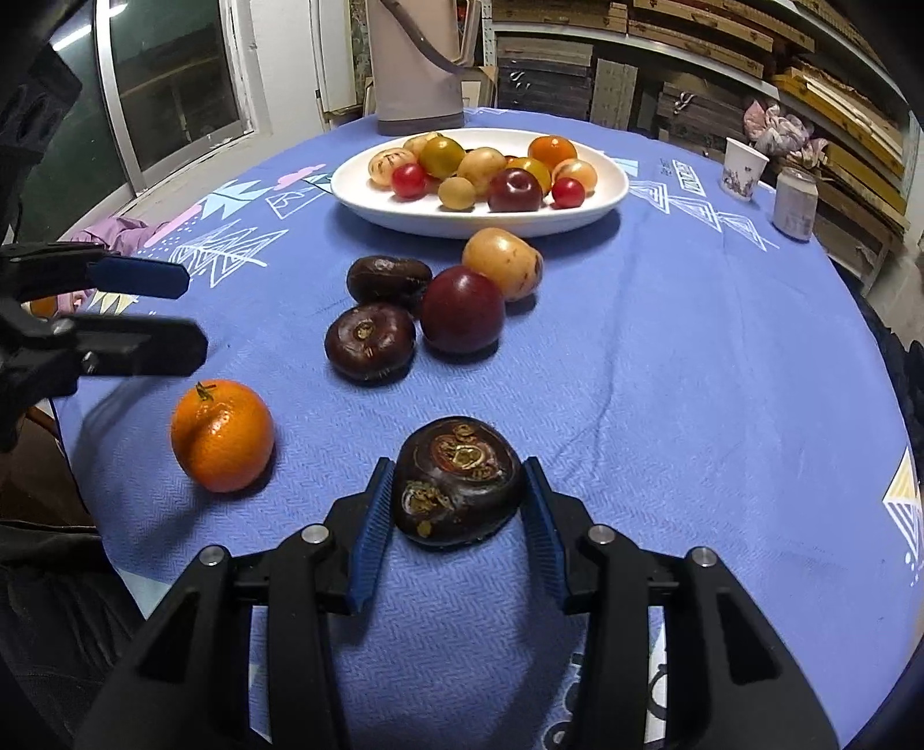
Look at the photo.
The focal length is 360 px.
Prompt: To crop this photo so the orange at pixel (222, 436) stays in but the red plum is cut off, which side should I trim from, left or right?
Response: right

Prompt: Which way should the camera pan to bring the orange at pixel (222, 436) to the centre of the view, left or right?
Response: left

